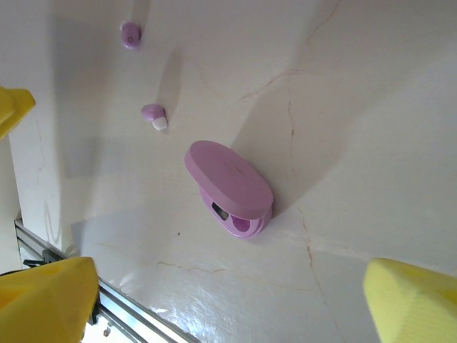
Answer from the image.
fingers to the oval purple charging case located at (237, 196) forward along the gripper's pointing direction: 55 mm.
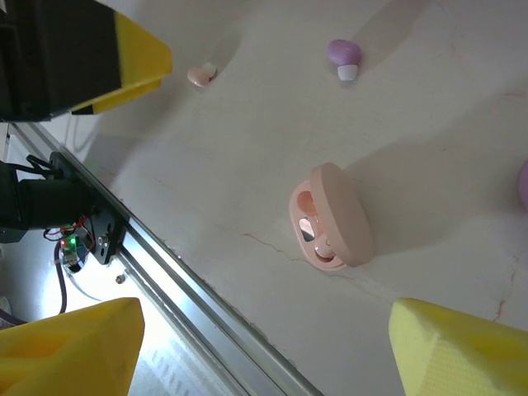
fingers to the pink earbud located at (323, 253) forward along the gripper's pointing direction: 95 mm.
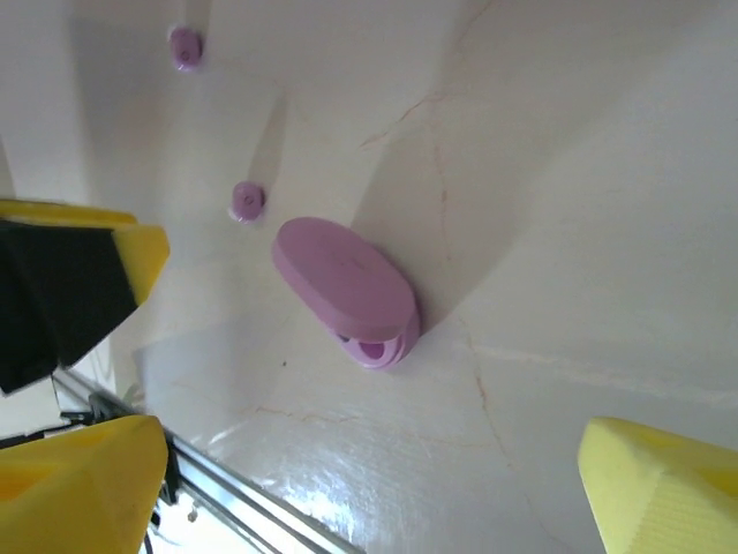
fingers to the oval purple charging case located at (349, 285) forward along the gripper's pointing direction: 66 mm.
